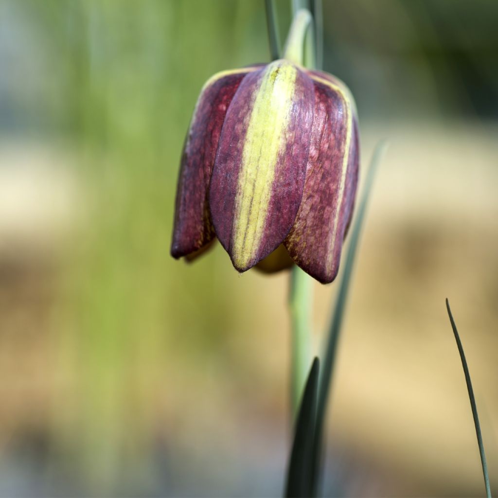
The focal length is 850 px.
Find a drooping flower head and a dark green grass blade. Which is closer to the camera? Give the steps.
Drooping flower head: pixel (270, 169), depth ≈ 9.3 cm
Dark green grass blade: pixel (339, 315), depth ≈ 11.9 cm
Comparison: 9.3 < 11.9
Answer: drooping flower head
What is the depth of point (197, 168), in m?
0.100
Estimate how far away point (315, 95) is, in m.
0.099
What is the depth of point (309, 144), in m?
0.096
